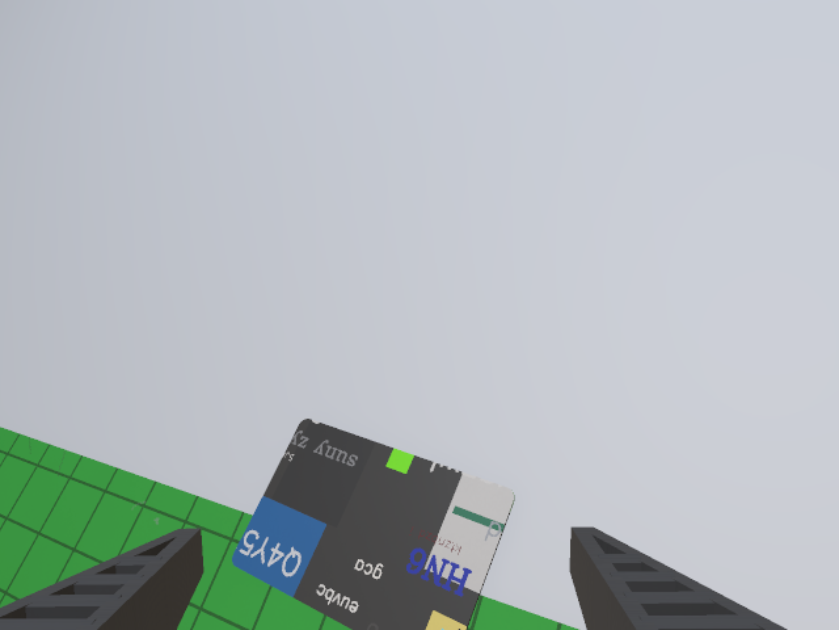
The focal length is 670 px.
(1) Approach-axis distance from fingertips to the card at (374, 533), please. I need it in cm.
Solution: Close to 5.4 centimeters.
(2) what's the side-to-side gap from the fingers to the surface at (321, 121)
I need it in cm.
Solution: Best guess: 4.4 centimeters left.
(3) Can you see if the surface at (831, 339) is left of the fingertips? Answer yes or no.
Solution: no
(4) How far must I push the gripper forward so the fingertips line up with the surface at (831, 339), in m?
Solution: The surface at (831, 339): 0.042 meters.
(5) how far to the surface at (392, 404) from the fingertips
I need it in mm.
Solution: 83 millimeters from the fingertips.
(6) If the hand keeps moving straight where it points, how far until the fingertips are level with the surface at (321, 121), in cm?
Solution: 20.2 centimeters forward.
